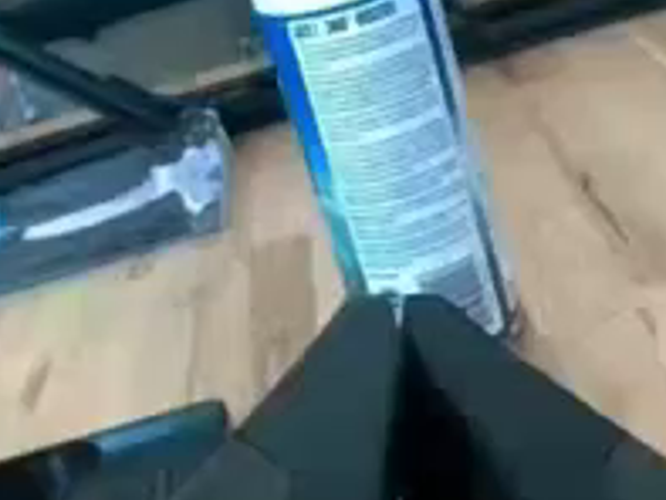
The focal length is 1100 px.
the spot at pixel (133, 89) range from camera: 75.3 cm
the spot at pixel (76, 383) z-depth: 51.1 cm
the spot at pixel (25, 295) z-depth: 61.6 cm
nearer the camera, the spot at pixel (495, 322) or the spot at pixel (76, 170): the spot at pixel (495, 322)
